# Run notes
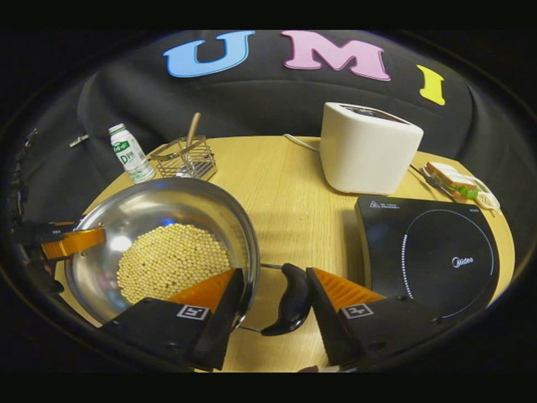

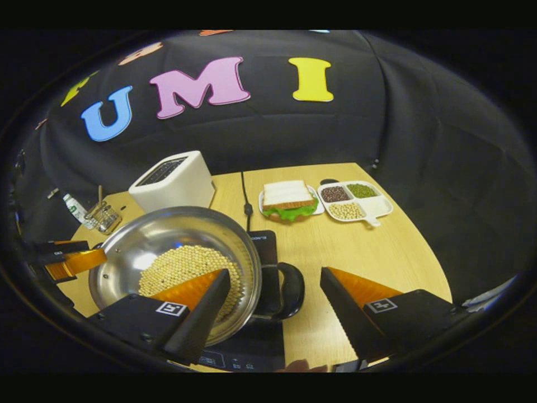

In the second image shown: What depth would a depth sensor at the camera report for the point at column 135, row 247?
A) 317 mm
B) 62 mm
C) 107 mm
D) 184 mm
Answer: D
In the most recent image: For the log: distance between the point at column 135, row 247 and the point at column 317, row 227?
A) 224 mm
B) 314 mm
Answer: B
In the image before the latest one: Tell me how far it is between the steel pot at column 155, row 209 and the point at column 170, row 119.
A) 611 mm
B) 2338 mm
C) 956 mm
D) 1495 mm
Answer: A
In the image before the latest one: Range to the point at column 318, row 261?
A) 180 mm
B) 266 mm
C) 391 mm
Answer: A
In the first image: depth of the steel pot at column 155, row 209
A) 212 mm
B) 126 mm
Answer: A
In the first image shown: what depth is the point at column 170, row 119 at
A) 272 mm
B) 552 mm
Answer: B
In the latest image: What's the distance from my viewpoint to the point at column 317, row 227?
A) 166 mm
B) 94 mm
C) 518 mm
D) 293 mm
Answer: D
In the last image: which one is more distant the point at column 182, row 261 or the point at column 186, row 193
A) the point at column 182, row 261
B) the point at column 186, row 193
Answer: B
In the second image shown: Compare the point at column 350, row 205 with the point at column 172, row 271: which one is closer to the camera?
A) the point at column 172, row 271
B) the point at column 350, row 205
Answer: A
